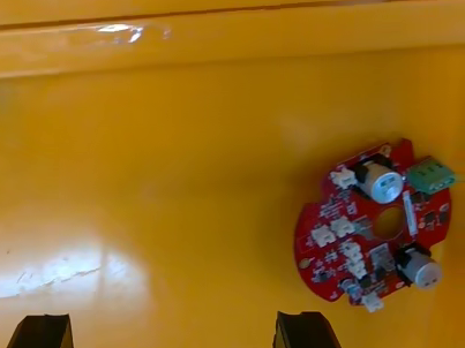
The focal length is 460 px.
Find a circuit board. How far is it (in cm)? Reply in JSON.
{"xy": [323, 239], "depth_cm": 22.1}
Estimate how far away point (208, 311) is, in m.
0.256
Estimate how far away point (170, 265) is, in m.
0.243
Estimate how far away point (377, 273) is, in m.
0.239
